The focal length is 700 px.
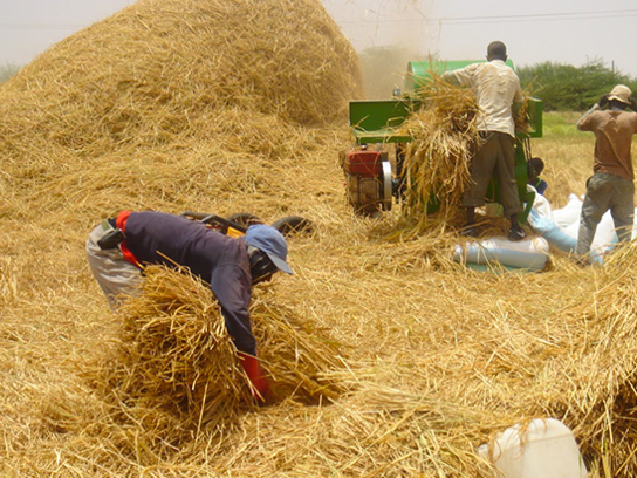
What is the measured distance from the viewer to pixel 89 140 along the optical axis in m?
9.04

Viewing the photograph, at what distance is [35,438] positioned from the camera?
3.26 meters

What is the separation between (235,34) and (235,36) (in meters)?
0.05

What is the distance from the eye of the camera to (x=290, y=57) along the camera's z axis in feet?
33.1

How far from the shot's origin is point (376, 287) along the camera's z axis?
5372 millimetres

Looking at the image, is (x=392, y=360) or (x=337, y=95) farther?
(x=337, y=95)

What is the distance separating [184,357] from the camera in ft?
10.0

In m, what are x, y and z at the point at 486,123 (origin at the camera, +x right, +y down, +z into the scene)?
(1.40, -0.96, 5.81)

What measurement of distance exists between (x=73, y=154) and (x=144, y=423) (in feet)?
21.3

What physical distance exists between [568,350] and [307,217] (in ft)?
14.1

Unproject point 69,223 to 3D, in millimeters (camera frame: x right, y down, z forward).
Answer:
(-2701, -172, 7706)

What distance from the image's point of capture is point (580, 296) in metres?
3.76

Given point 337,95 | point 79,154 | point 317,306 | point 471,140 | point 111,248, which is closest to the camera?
point 111,248

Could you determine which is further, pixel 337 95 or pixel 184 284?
pixel 337 95

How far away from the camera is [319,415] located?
3.17 meters

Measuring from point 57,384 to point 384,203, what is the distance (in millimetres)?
3703

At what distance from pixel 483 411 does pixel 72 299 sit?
11.4 ft

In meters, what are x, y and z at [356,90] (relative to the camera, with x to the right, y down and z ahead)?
(0.63, -2.45, 11.60)

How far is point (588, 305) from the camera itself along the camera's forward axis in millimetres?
3484

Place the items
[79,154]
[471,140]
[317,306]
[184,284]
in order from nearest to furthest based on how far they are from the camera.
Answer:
1. [184,284]
2. [317,306]
3. [471,140]
4. [79,154]

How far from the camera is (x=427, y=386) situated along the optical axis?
3.24m

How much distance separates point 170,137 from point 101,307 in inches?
168

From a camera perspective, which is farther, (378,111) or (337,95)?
(337,95)
